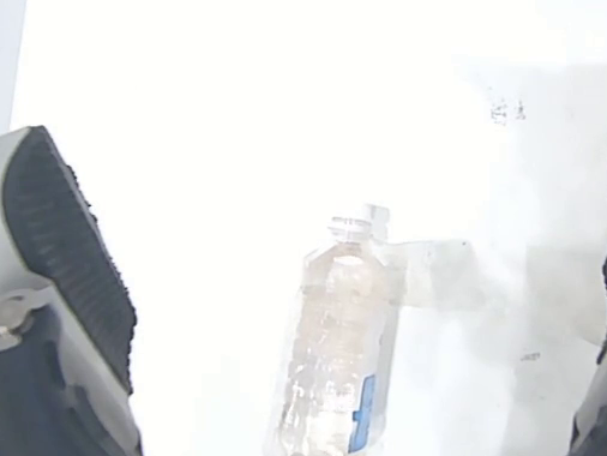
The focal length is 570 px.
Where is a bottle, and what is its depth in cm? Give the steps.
Position in the image: (318, 439)
Endpoints: (291, 338), (379, 357)
Size in pixels = √((379 - 291)² + (357 - 338)²) = 90 px
Actual size ≈ 6.5 cm
Distance from the camera = focal length · actual size / size in pixels = 570 · 6.5 / 90 = 41.2 cm
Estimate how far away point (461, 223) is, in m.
0.402
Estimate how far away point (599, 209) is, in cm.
38.5
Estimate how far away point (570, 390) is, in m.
0.376
